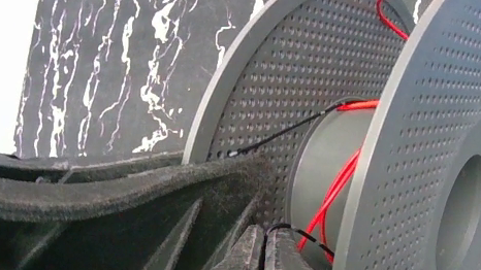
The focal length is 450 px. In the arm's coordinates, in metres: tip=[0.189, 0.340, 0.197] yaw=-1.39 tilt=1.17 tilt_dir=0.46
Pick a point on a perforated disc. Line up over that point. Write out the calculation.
Perforated disc: at (431, 199)
Where the gripper would land: (420, 257)
Offset right in the image ~ 0.049 m
Offset up in the image ~ 0.011 m
Image right, in the arm's axes = (cos(yaw), sin(yaw)) = (cos(-1.39), sin(-1.39)) = (0.180, -0.984)
Image up, in the arm's axes = (-sin(yaw), cos(yaw)) = (0.984, 0.180)
Move = offset right * image right + offset up * image up = 0.049 * (0.180, -0.984) + 0.011 * (0.984, 0.180) = (0.020, -0.046) m
Target = tip + move = (0.189, 0.340) + (0.020, -0.046) = (0.209, 0.294) m
Distance to move = sqrt(0.020**2 + (-0.046)**2) = 0.050 m
Already lined up (within 0.02 m)? 0.050 >= 0.02, so no
